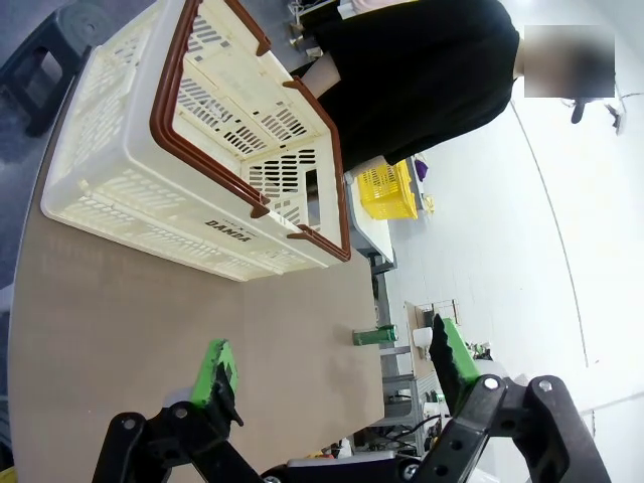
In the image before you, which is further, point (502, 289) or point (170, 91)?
point (502, 289)

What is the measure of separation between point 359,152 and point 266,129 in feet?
1.35

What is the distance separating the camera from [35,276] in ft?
0.95

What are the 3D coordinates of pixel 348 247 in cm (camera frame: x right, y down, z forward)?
(4.0, 0.0, 57.3)

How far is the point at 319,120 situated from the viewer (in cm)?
59.3

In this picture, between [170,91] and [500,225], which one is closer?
[170,91]

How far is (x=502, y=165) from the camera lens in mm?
4446

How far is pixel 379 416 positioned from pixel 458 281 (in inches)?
141.54

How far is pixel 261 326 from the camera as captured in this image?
65.0 centimetres

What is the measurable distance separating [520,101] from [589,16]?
1940mm

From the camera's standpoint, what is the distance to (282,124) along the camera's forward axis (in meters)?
0.60

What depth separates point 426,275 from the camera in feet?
15.20

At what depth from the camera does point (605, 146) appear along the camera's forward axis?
373.2 centimetres

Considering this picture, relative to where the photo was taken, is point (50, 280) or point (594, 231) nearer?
point (50, 280)

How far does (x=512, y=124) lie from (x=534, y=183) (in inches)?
37.75

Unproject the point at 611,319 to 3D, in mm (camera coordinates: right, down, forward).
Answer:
(3457, 867, 3339)

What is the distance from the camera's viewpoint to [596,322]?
3434 millimetres

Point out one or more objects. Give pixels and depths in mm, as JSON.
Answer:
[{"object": "basket", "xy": [132, 192], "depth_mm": 284}, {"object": "can", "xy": [374, 335], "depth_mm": 1091}]
